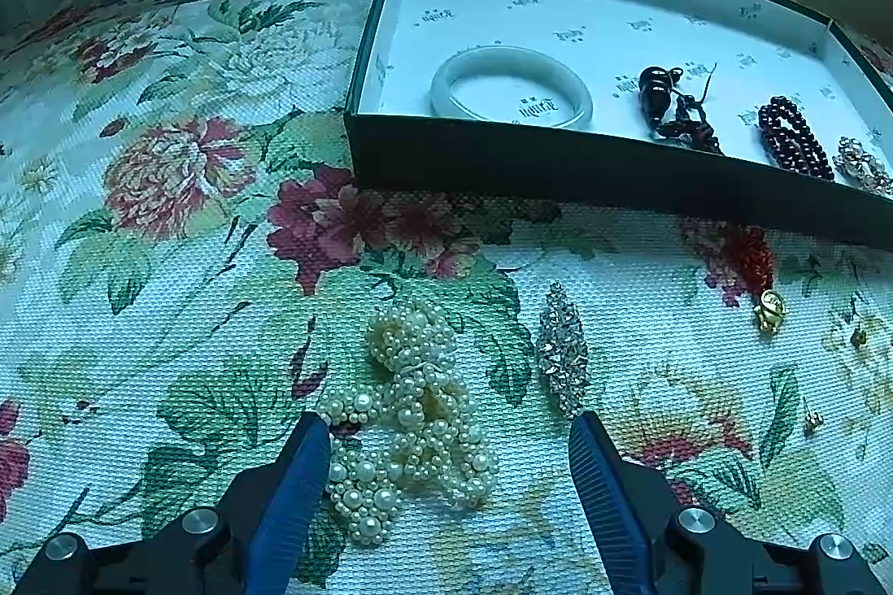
Would the floral cloth at (45, 230) be right of centre in a horizontally flipped copy of this image?
A. yes
B. no
A.
Does the floral cloth at (45, 230) appear somewhere other than right of the photo's centre?
A. no
B. yes
B.
